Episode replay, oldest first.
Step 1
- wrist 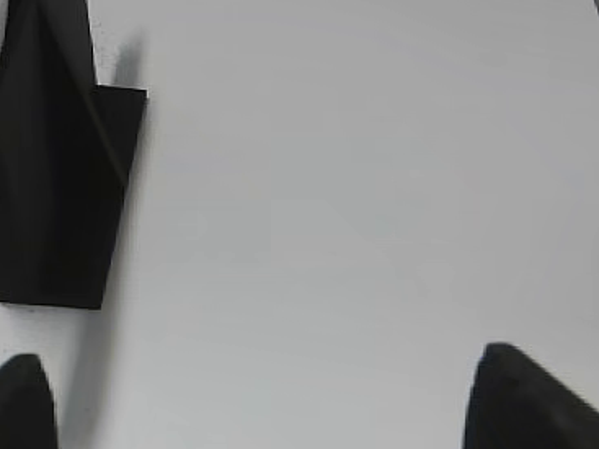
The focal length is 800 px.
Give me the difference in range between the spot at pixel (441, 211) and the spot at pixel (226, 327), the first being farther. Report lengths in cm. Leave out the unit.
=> 6.3
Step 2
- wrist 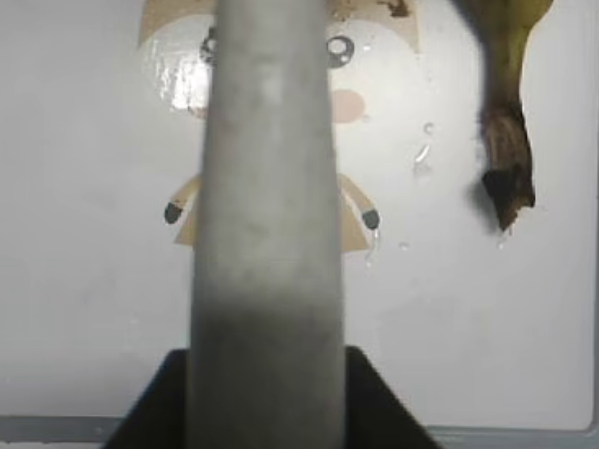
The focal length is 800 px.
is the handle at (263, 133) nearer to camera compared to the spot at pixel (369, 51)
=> Yep.
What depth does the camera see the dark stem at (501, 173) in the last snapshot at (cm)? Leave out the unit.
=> 24.2
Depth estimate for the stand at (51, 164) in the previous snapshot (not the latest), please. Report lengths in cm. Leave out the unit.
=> 38.8
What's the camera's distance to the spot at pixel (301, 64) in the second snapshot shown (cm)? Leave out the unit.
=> 8.8
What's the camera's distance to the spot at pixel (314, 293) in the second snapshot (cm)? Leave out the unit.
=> 8.6
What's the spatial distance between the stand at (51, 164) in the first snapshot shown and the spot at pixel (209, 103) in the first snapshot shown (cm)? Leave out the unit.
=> 12.9
